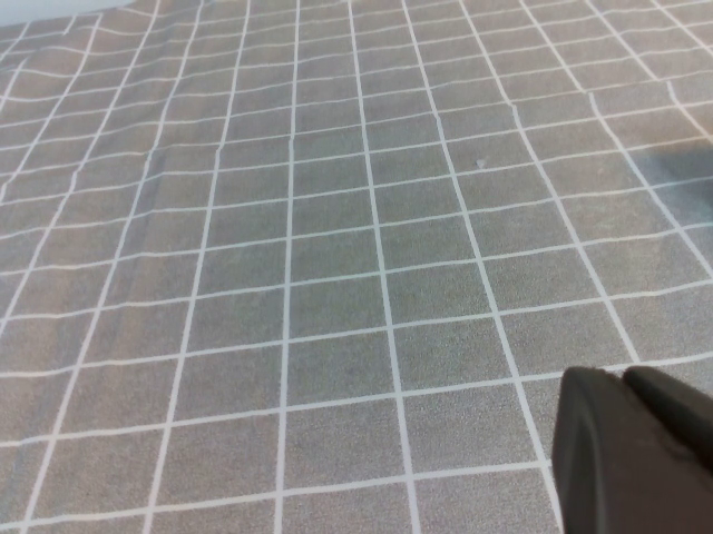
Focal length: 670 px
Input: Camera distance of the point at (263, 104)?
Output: 521 mm
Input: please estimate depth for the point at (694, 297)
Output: 308 mm
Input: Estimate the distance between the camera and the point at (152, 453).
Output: 289 mm
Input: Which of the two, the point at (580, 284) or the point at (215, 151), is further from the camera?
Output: the point at (215, 151)
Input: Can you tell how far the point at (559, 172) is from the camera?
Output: 393 mm
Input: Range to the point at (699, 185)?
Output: 366 mm
